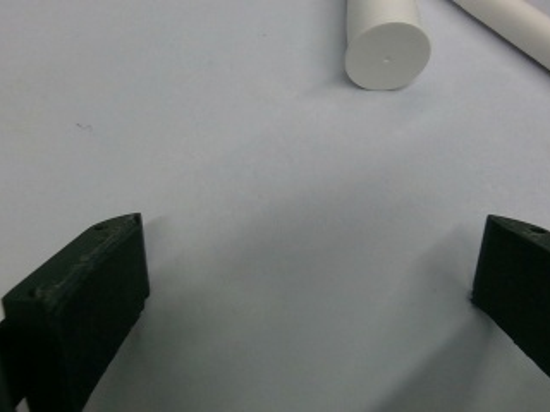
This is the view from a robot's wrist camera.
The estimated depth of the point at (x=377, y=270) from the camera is 0.101 meters.
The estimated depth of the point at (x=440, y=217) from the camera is 0.108 meters.
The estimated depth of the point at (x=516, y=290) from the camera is 0.074 meters.
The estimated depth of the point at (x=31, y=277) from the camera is 0.061 meters.
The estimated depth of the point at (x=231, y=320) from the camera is 0.096 meters.
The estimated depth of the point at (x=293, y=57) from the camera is 0.139 meters.
